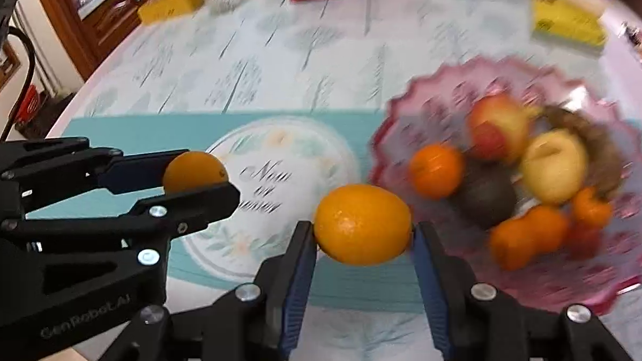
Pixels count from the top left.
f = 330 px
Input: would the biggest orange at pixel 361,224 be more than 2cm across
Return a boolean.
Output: true
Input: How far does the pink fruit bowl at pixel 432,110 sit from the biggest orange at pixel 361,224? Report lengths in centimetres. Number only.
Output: 22.7
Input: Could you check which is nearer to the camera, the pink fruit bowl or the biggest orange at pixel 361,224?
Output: biggest orange
